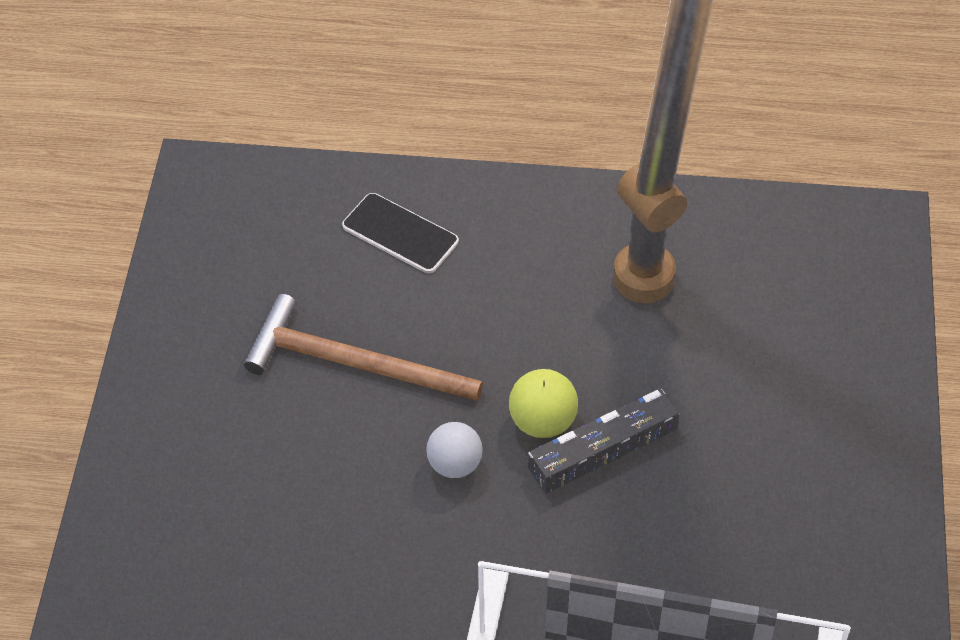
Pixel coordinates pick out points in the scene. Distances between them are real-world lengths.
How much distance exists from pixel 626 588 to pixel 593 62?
1.837 meters

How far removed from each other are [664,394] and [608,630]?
355 mm

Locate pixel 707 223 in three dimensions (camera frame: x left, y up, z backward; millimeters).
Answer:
(-300, 127, -2480)

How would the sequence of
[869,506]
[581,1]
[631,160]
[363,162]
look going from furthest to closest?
[581,1] → [631,160] → [363,162] → [869,506]

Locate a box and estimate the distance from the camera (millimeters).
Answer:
(603, 440), 2238 millimeters

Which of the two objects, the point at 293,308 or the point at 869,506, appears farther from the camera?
the point at 293,308

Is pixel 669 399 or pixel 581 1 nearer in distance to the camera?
pixel 669 399

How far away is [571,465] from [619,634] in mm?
253

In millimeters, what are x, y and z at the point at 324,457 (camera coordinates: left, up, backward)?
(188, -166, -2272)

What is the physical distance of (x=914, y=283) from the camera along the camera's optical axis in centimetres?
241.7

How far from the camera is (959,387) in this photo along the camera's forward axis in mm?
3177

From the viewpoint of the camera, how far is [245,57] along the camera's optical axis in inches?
143.67

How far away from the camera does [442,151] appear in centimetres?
350.1

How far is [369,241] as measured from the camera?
8.073 ft

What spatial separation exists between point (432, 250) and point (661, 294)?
0.997ft

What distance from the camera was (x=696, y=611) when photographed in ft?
6.461

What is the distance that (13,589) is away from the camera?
2.970 m

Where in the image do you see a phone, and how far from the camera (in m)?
[400,233], 2.465 m

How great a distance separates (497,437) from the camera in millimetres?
2286
